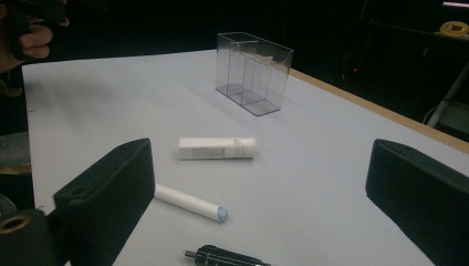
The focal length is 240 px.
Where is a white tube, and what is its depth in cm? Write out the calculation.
Position in the image: (197, 147)
Opposite edges: (179, 148), (254, 148)
Span in pixels = 254 - 179 = 75 px
Real span ≈ 8.6 cm
Distance = focal length × real span / span in pixels = 240 × 8.6 / 75 = 27.5 cm
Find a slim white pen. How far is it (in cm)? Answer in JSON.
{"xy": [189, 202], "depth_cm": 21.6}
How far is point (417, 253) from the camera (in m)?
0.21
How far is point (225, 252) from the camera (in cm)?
18.2
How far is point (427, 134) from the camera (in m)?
0.44
